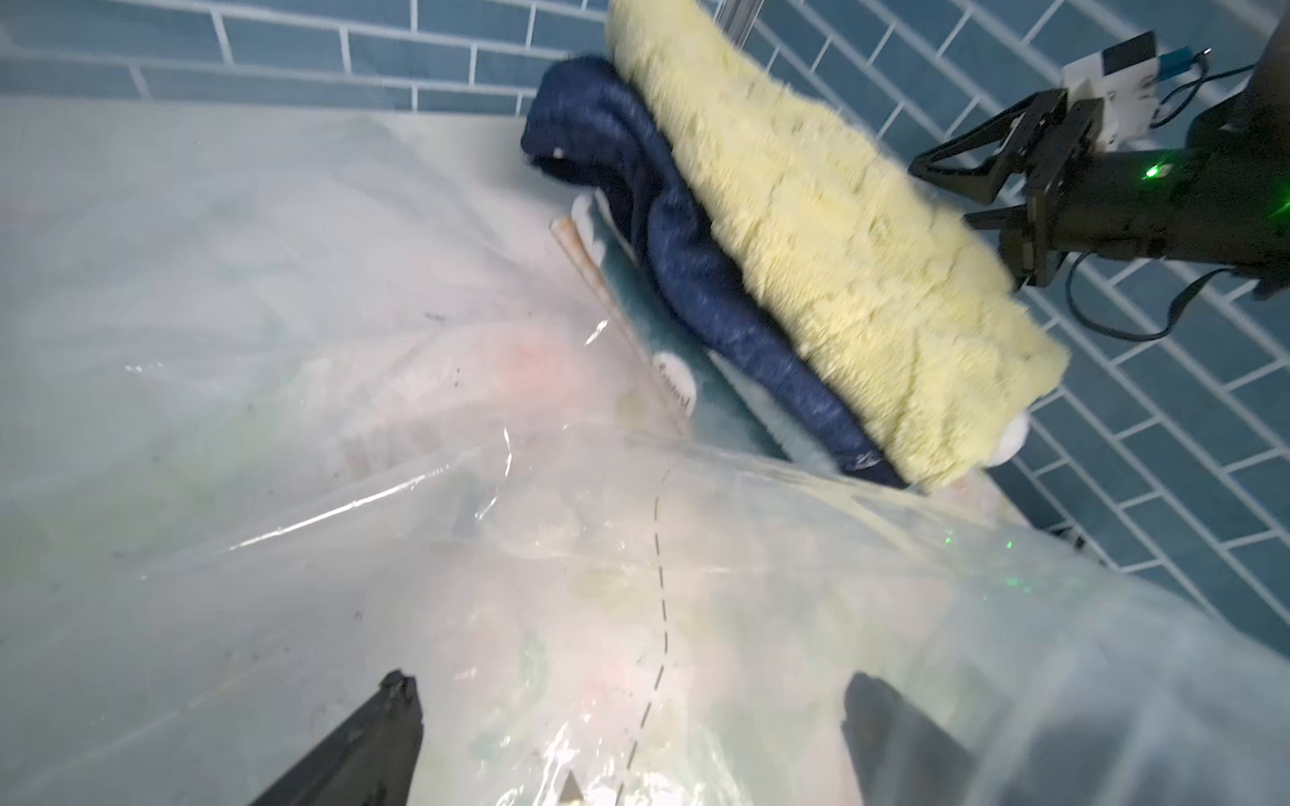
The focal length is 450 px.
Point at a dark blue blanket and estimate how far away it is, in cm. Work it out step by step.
Position in the image: (588, 115)
Opposite edges: (541, 80), (862, 429)
Span in the image = sqrt((862 - 541)^2 + (429 - 80)^2) = 474 px
True span: about 30.3 cm
Depth = focal length * true span / span in the image = 450 * 30.3 / 474 = 28.8 cm
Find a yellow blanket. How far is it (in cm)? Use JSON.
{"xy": [884, 289], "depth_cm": 26.8}
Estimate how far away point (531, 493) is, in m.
0.30
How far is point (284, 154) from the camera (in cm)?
35.6
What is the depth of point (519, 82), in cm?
51.0
